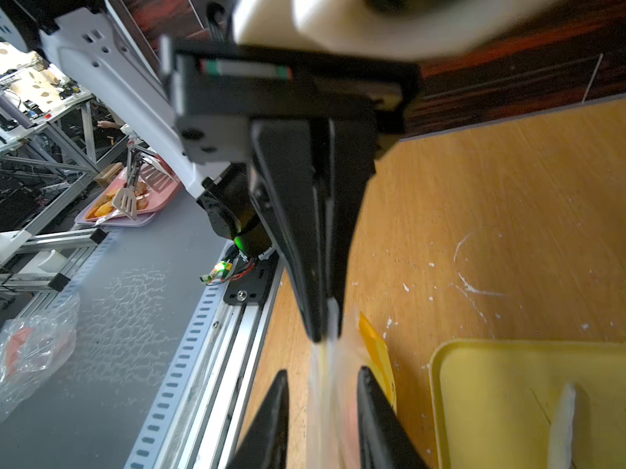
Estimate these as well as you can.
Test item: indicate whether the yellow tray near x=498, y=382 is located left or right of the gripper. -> right
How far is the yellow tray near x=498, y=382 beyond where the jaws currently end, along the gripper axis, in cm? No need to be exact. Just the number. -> 10
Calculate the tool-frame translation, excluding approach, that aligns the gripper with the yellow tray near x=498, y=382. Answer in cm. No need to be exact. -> 17 to the right, 14 down
